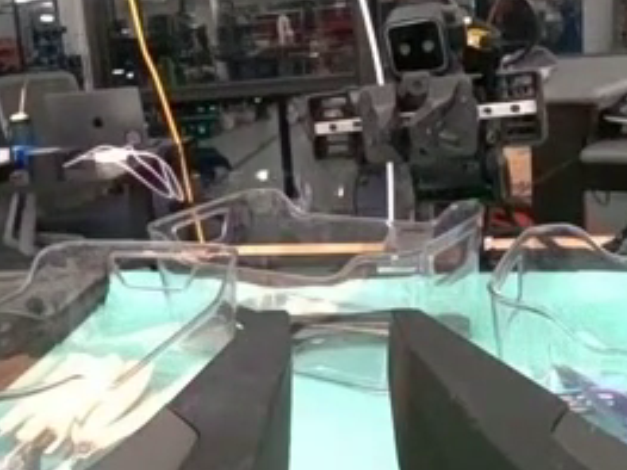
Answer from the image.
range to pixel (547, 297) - 70.4 centimeters
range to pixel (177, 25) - 365.0 centimeters
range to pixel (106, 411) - 53.5 centimeters
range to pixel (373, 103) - 61.2 centimeters
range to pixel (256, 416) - 7.2 centimeters
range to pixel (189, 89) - 362.2 centimeters
